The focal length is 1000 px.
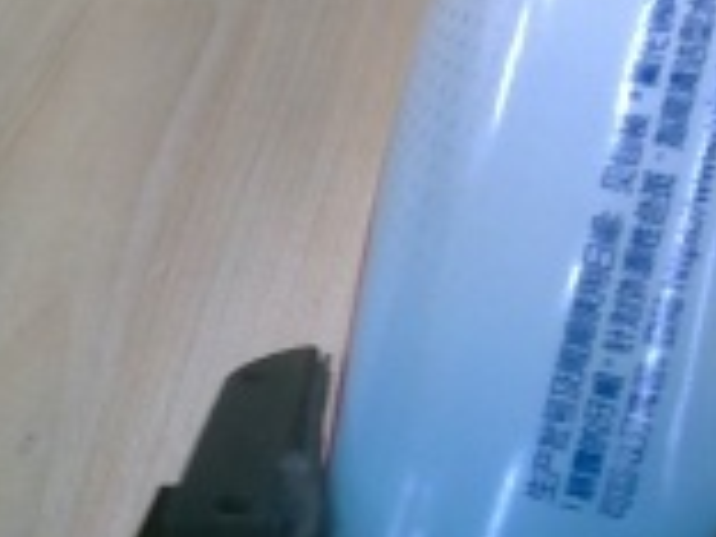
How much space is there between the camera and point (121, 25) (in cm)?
21.7

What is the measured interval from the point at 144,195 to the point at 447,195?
5.06 inches

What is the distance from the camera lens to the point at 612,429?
0.244ft

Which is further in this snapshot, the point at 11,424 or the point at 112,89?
the point at 112,89

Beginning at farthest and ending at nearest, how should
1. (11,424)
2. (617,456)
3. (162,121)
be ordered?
(162,121) → (11,424) → (617,456)

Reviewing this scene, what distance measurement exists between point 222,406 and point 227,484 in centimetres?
1.5

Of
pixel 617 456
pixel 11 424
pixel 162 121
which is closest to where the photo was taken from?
pixel 617 456

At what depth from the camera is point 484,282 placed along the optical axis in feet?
0.252

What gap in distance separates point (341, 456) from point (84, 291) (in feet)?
0.386

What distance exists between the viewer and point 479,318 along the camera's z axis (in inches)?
3.02

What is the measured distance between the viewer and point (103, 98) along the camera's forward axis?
0.209 metres

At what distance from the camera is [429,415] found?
0.254ft

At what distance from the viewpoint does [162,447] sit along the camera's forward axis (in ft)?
0.573

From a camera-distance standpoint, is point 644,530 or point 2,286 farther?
point 2,286

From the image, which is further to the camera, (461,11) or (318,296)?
(318,296)

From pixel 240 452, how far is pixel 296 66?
0.454 feet

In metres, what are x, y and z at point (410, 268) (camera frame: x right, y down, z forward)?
(0.004, 0.000, 0.081)

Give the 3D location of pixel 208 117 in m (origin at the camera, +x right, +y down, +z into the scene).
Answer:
(-0.030, -0.030, 0.206)

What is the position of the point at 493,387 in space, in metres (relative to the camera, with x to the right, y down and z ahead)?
(0.010, 0.009, 0.076)

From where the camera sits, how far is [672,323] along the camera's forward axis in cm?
7.5

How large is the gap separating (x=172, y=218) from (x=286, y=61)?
0.139 ft

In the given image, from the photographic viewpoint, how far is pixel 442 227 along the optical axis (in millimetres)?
79
